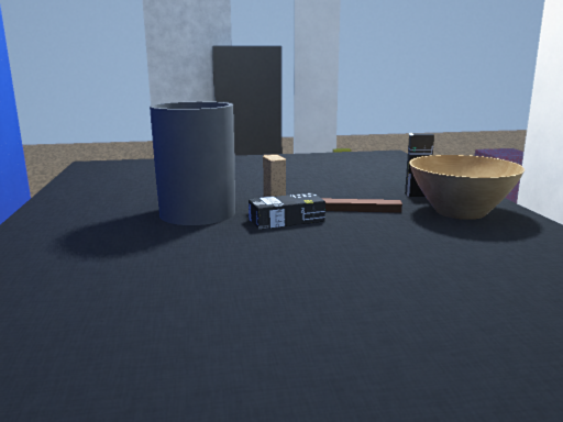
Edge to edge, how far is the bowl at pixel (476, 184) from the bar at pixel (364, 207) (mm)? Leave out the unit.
28
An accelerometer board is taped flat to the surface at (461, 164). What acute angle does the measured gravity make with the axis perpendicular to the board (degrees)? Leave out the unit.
66
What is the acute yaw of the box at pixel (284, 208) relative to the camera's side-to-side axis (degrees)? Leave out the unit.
20
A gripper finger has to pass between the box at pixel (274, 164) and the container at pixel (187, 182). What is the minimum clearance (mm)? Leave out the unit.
37
